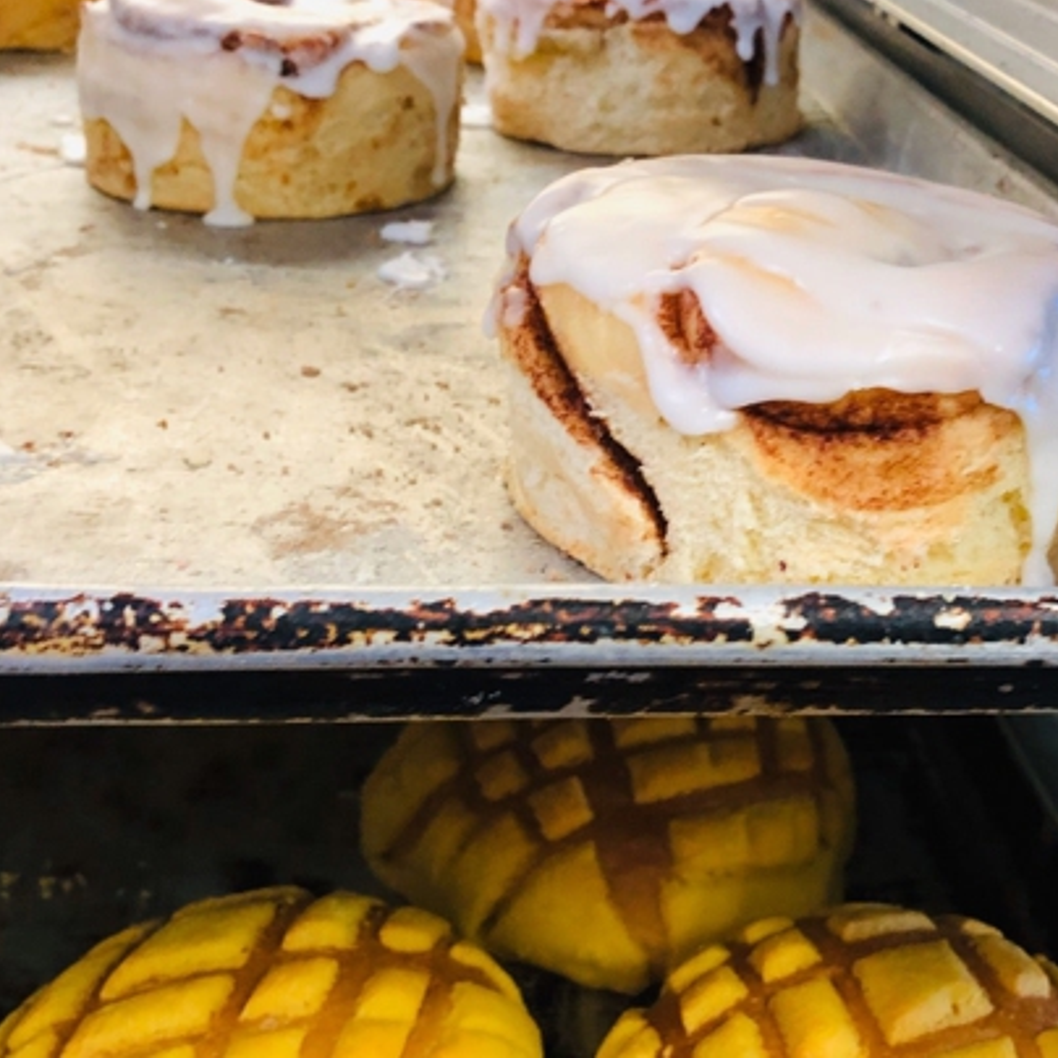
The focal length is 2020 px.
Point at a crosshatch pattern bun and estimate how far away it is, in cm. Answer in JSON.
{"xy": [611, 834], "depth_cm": 41.8}
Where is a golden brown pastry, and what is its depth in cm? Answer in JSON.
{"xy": [810, 378], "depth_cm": 33.6}
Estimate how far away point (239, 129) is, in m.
0.53
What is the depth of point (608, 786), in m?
0.43
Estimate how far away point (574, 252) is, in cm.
36.5
